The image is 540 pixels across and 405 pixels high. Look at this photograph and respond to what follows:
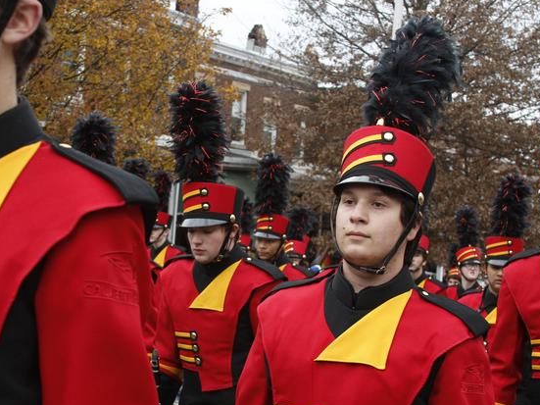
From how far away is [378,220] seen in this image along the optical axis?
3.87 metres

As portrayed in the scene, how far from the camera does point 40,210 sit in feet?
6.66

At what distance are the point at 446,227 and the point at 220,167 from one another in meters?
14.7

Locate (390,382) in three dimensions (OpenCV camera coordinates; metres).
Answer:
(0.44, 0.65, 3.62)

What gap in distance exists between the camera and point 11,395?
6.53 feet

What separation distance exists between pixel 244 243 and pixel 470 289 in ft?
10.5

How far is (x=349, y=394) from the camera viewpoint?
143 inches

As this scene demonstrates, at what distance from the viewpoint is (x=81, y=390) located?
199 centimetres

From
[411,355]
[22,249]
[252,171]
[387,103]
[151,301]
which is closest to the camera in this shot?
[22,249]

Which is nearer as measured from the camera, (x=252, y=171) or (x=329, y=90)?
(x=329, y=90)

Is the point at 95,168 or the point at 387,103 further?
the point at 387,103

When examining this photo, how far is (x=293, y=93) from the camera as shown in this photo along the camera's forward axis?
83.7 ft

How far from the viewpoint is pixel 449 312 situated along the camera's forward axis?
12.5ft

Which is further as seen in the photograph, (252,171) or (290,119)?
(252,171)

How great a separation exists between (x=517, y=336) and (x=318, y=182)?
18002 millimetres

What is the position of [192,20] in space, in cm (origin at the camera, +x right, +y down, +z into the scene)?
(-155, -365, 1985)

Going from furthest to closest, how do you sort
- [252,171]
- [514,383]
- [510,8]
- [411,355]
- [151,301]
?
[252,171] > [510,8] > [514,383] > [411,355] > [151,301]

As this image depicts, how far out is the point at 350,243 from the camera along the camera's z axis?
383cm

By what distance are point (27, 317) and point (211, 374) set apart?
464cm

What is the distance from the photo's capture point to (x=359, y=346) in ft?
12.2

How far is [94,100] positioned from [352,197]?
14065 millimetres

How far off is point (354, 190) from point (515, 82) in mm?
19872

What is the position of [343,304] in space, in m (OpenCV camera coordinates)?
(0.29, 0.40, 3.92)
